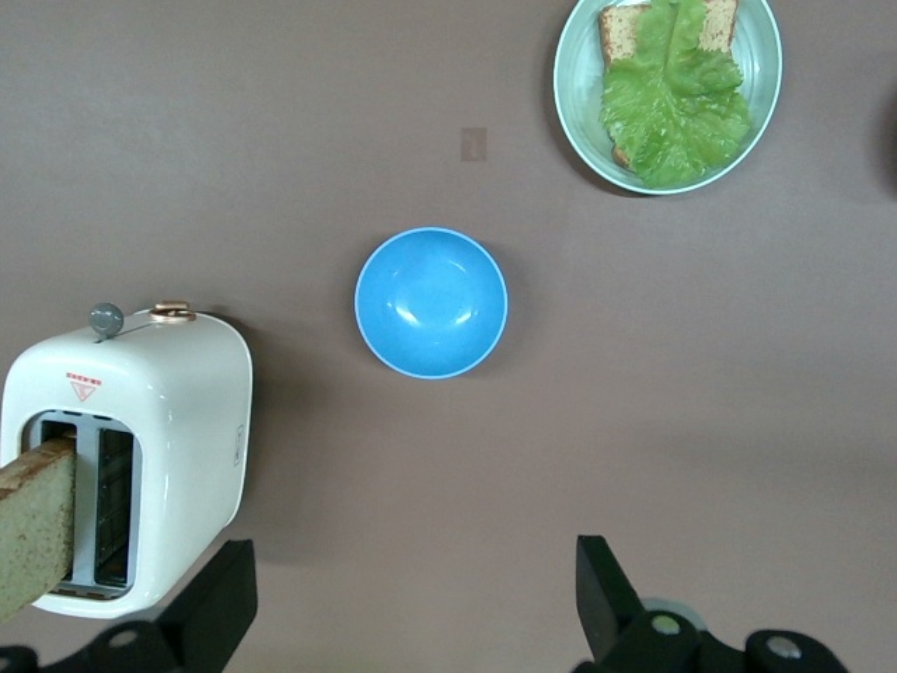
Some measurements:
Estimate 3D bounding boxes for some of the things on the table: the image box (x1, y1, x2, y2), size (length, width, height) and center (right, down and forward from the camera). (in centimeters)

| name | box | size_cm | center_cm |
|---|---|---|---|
| blue bowl | [355, 227, 507, 379] | [13.2, 13.1, 4.7] | [-1.4, -3.3, 51.0] |

